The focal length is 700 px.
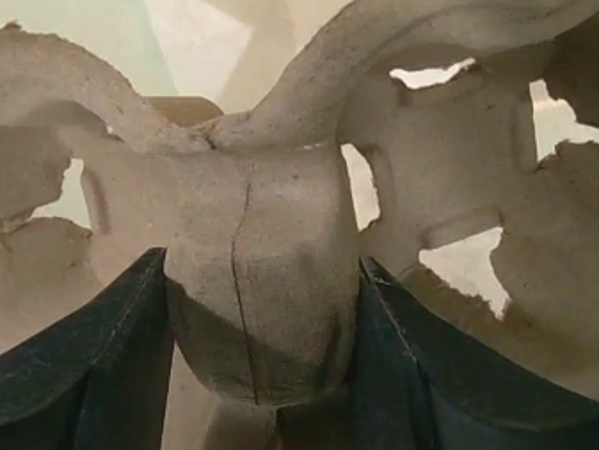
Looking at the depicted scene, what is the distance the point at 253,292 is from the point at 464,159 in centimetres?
6.3

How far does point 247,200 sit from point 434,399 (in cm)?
5.7

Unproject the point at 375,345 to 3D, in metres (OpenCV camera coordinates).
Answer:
(0.011, 0.018, 0.105)

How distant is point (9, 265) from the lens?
0.18 metres

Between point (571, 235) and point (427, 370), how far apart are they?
91mm

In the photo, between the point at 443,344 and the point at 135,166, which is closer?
the point at 443,344

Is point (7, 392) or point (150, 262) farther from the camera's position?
point (150, 262)

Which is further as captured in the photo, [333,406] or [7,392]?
[333,406]

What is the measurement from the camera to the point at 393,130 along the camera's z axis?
0.492 ft

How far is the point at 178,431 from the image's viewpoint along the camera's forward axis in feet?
0.47

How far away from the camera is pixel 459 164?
0.517 ft

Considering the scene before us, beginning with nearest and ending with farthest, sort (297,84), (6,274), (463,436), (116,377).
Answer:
(463,436)
(116,377)
(297,84)
(6,274)

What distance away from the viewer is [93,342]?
0.309ft

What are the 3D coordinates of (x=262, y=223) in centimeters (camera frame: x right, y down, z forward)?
(-0.6, 0.0, 12.1)

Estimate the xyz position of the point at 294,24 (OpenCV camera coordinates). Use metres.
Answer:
(-0.002, -0.069, 0.236)

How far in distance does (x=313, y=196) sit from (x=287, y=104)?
1.8cm

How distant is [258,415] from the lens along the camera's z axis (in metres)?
0.14

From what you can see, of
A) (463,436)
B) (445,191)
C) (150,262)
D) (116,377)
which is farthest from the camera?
(445,191)

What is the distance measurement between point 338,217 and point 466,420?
0.07 m

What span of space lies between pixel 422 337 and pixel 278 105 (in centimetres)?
4.3

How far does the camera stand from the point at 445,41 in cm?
11.4

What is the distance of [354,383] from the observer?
0.12m

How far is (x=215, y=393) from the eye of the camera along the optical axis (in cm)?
13.4
